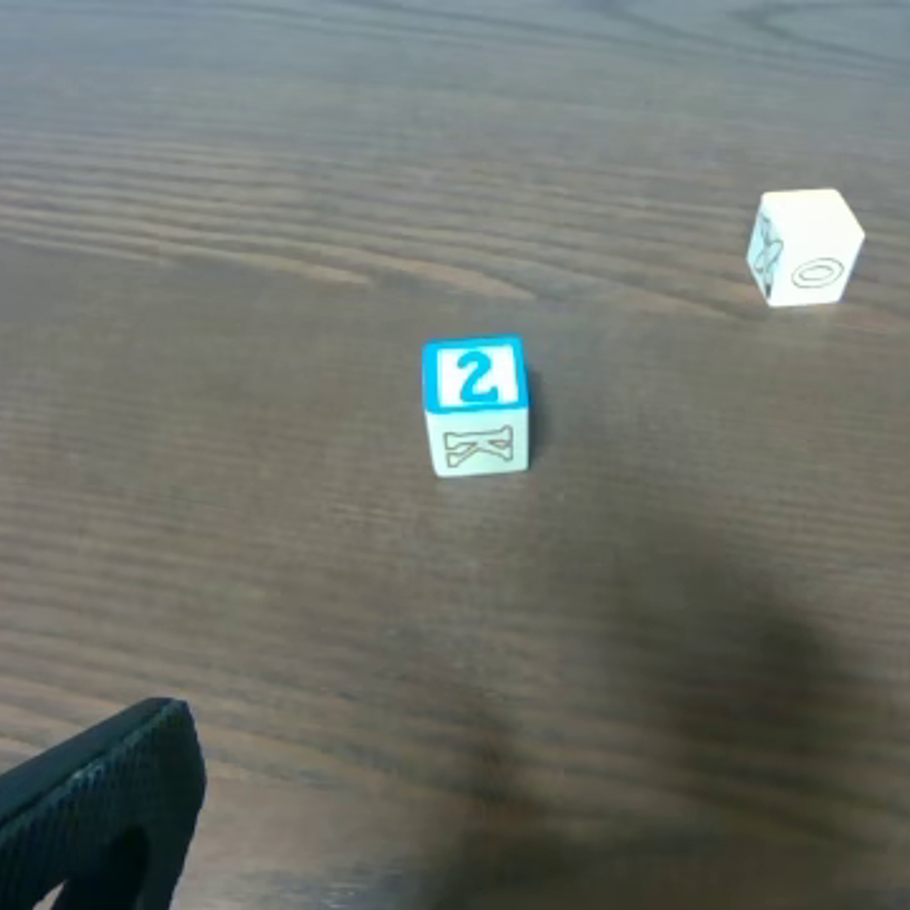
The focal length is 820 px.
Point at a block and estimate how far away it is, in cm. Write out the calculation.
Position in the image: (476, 390)
Endpoints: (472, 340), (480, 474)
Apparent size = sqrt((480 - 472)^2 + (474 - 340)^2) = 134 px
Real size: about 4.1 cm
Distance from the camera = focal length * real size / apparent size = 820 * 4.1 / 134 = 25.1 cm
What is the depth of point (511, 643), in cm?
22.4
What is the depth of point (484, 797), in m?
0.199
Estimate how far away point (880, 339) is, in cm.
30.1
